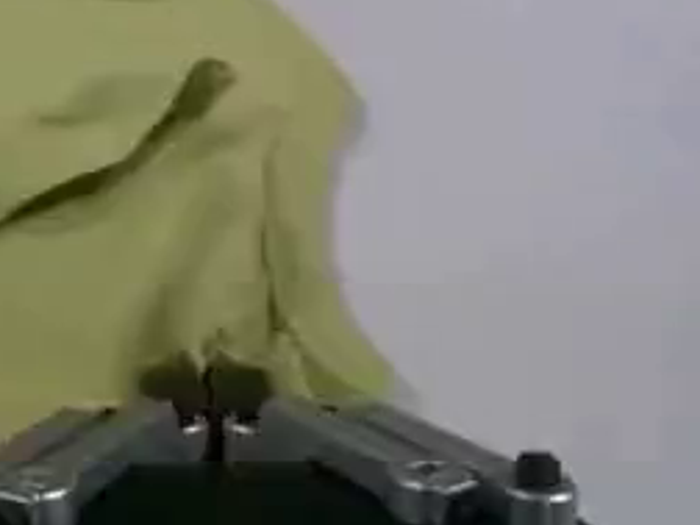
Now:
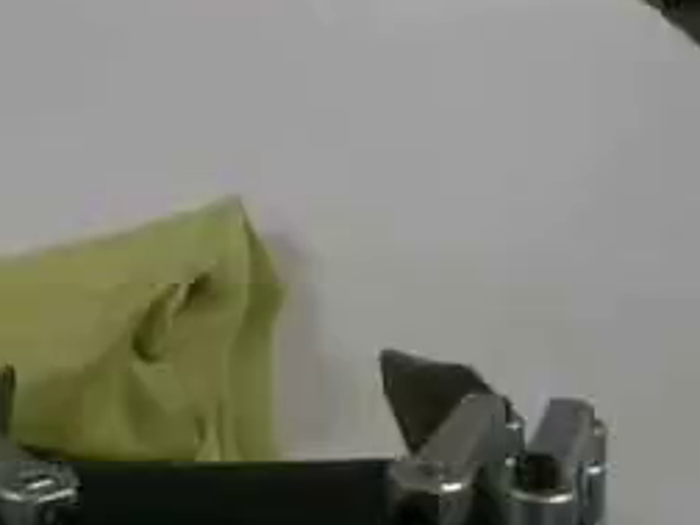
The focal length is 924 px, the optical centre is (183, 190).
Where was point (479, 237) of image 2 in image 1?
[567, 217]
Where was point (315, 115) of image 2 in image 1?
[386, 66]
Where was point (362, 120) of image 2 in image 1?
[438, 79]
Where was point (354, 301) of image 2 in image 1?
[423, 268]
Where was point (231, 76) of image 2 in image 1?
[296, 15]
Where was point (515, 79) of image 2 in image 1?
[607, 59]
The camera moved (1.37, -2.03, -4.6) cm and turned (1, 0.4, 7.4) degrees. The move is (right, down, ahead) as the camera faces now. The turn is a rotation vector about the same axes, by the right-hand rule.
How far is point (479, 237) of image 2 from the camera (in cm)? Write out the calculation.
In image 1: (567, 217)
Lens distortion: small
With the camera's turn undone = (567, 217) rotated by (-1, -0.4, -7.4) degrees = (561, 184)
Parallax in x = 561 − 479 = 82 px
Pixels from centre = 561 − 183 = 378 px
Depth = (focal length × move right − pixels from centre × move ahead) / parallax = (924 × 1.37 − 378 × (-4.6)) / 82 = (1265.88 − (-1738.8)) / 82 = 3004.68 / 82 = 36.6 cm
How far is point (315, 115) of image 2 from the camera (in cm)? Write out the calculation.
In image 1: (386, 66)
Lens distortion: small
With the camera's turn undone = (386, 66) rotated by (-1, -0.4, -7.4) degrees = (362, 58)
Parallax in y = 58 − 115 = -57 px
Pixels from centre = 58 − 190 = -132 px
Depth = (focal length × move down − pixels from centre × move ahead) / parallax = (924 × (-2.03) − (-132) × (-4.6)) / (-57) = (-1875.72 − 607.2) / (-57) = -2482.92 / (-57) = 43.6 cm
